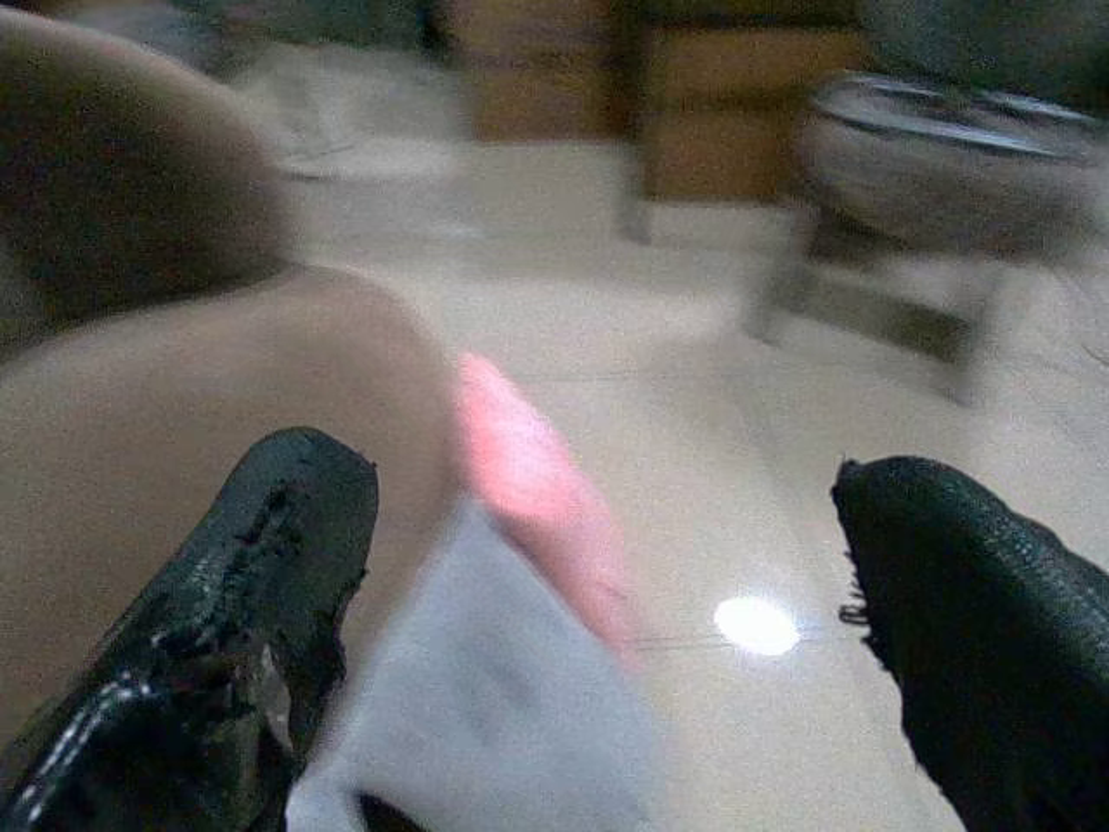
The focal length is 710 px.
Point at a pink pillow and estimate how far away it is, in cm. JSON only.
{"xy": [527, 493], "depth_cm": 66.7}
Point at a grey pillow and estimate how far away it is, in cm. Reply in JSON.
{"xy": [486, 711], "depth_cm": 54.9}
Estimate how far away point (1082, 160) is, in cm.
101.1
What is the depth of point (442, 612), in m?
0.578
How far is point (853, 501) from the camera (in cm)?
9.3
